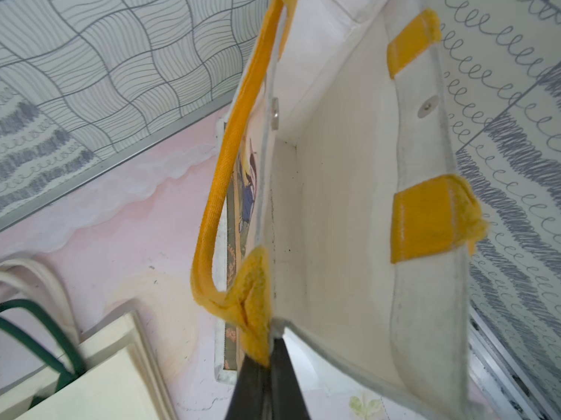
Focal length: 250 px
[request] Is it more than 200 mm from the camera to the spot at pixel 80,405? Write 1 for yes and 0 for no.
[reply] 1
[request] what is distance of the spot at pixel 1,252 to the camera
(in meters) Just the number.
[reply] 0.374
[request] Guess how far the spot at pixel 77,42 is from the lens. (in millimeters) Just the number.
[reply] 291
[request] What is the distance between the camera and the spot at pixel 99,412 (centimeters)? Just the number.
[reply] 30.0
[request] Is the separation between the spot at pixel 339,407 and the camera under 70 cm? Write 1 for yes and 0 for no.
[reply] 1
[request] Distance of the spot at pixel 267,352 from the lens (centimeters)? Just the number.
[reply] 7.9
